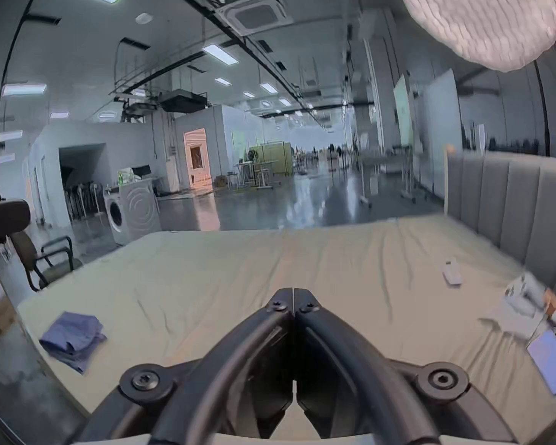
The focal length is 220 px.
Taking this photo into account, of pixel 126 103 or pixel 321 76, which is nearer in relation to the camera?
pixel 126 103

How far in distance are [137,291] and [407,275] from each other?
968mm

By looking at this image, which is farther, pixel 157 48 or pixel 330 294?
pixel 157 48

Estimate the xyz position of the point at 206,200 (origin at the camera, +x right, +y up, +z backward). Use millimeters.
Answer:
(-1891, 539, -5469)

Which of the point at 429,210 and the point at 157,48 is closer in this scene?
the point at 429,210

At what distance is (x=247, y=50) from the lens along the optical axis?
13.121ft

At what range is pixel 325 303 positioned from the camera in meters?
0.57

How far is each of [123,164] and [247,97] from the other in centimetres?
515.8

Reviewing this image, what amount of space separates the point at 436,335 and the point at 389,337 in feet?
0.38

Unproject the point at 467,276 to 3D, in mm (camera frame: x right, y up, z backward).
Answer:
(584, -191, -491)

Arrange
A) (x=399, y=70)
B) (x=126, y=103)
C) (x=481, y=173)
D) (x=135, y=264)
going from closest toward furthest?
(x=481, y=173)
(x=135, y=264)
(x=399, y=70)
(x=126, y=103)

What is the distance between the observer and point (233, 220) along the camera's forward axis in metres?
3.41

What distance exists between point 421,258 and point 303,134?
714.4 cm

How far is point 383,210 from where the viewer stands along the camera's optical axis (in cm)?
278.2

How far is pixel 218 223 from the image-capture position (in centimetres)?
343.6

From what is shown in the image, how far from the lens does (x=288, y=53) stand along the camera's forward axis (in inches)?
248.33

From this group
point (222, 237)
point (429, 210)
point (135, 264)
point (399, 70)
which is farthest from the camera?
point (399, 70)

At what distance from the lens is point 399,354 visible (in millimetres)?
357

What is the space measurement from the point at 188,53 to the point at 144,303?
7.54 meters

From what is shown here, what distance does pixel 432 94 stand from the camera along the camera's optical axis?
232.5 cm

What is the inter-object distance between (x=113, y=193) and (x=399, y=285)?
10.180 feet

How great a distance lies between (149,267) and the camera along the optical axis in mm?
908

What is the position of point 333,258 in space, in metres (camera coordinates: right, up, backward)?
(0.214, -0.142, -0.812)
